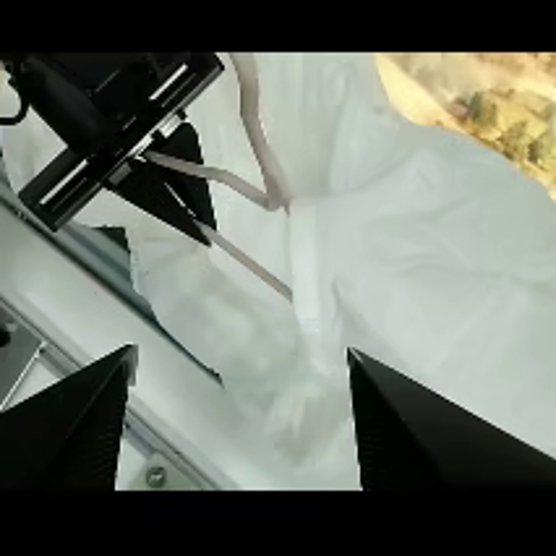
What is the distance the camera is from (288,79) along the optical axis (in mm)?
566

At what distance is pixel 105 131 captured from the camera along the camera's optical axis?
0.323 meters

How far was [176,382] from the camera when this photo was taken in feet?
1.892

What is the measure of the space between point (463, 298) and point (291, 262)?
0.492ft

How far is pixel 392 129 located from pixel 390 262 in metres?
0.119

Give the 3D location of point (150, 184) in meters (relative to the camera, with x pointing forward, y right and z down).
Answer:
(0.343, -0.074, -0.054)

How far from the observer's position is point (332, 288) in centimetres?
53.7

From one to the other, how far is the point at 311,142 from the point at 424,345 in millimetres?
210

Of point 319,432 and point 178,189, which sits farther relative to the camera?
point 319,432

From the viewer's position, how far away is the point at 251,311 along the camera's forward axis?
554mm

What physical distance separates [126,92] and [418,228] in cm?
30.2

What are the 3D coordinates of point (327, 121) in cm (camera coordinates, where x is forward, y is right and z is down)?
(55.6, 4.5, -14.3)

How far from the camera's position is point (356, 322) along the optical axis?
0.534 metres

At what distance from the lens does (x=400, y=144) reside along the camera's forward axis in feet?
1.778

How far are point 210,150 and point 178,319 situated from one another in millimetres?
168

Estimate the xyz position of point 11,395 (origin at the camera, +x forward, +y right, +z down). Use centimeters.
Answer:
(61.4, -28.3, 12.5)

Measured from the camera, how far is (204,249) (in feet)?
1.876

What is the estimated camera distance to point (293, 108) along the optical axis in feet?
1.858

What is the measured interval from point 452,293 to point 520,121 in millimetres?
160

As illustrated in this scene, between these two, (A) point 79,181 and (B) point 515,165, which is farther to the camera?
(B) point 515,165

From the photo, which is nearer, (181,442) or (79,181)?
(79,181)
